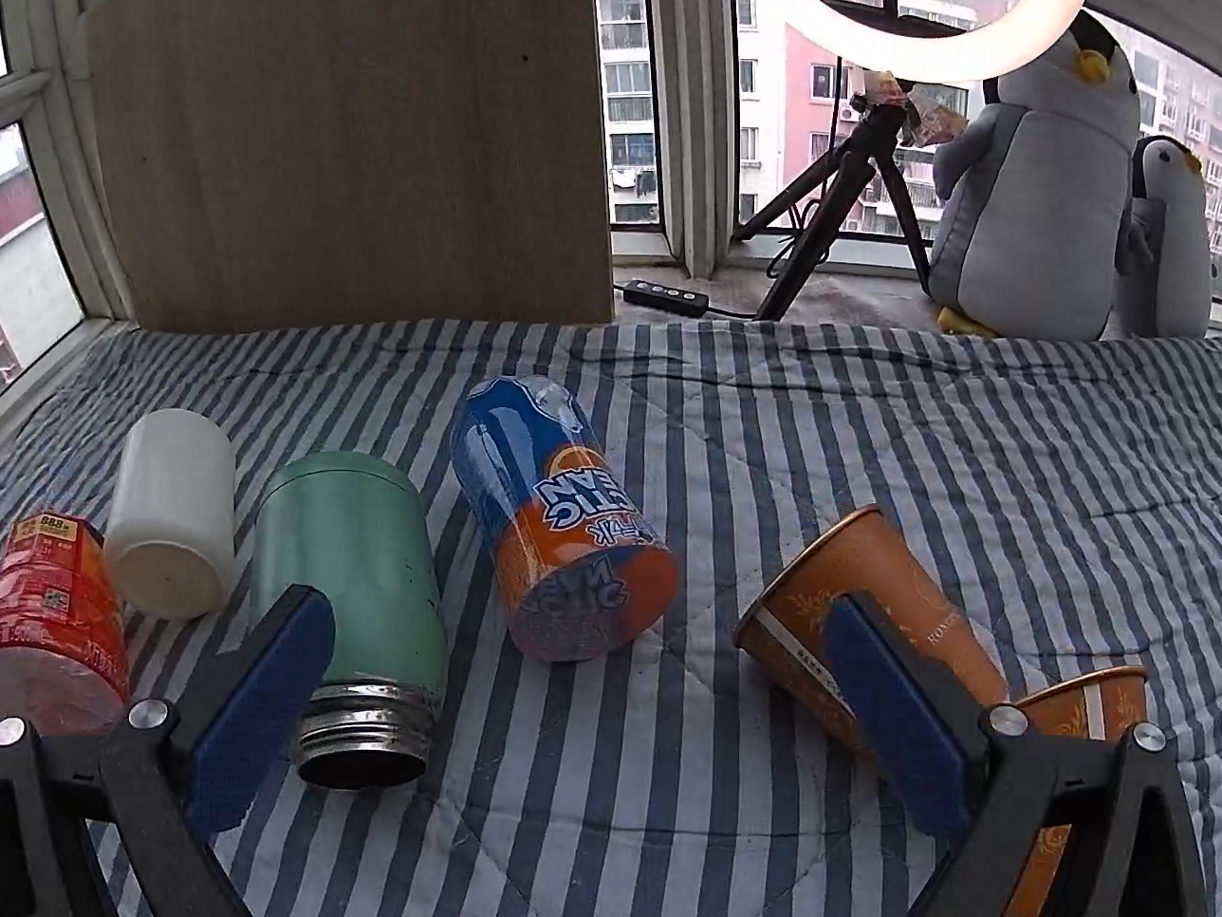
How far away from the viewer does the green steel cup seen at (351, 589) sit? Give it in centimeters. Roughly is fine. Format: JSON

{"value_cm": 18}

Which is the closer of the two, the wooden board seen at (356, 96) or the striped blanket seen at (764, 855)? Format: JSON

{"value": "striped blanket"}

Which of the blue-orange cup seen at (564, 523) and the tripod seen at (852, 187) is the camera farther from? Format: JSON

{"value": "tripod"}

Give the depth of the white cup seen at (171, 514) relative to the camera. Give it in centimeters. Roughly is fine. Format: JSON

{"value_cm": 22}

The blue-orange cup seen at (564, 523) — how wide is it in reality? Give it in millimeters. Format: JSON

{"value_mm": 55}

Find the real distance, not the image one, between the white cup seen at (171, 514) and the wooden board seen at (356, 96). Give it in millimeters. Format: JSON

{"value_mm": 332}

